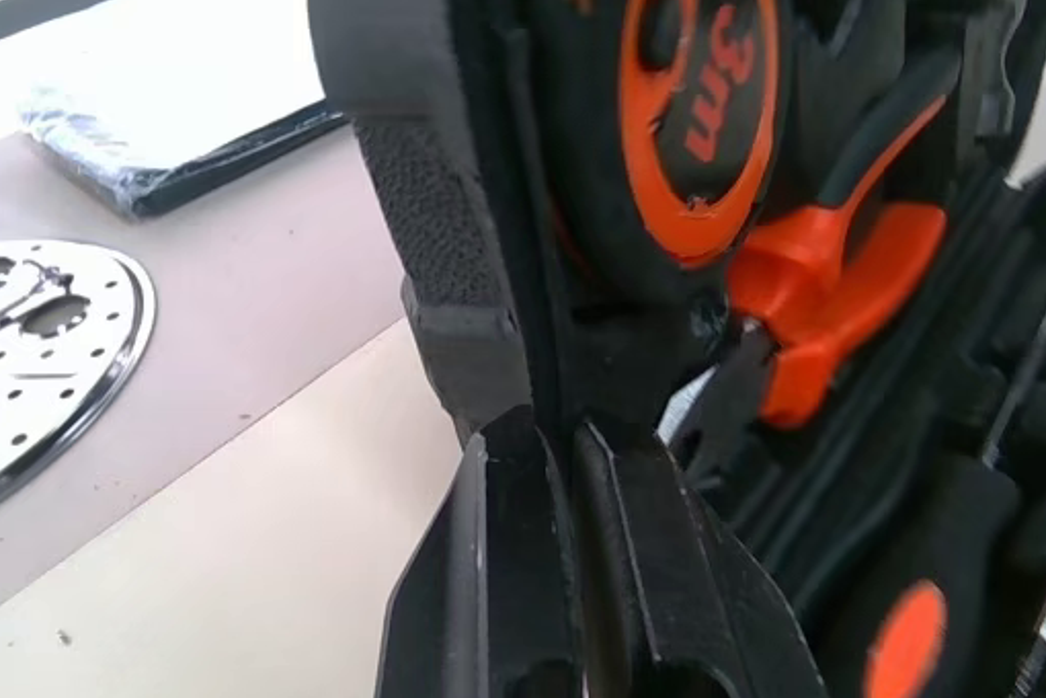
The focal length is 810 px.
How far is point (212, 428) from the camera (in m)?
0.262
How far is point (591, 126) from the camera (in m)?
0.083
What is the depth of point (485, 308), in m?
0.093
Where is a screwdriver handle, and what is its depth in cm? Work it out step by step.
Location: (897, 655)
Endpoints: (837, 620), (978, 648)
Size in the image = √((978 - 837)² + (648 - 620)²) = 144 px
Real size ≈ 2.6 cm
Depth = focal length × real size / size in the image = 810 × 2.6 / 144 = 14.6 cm
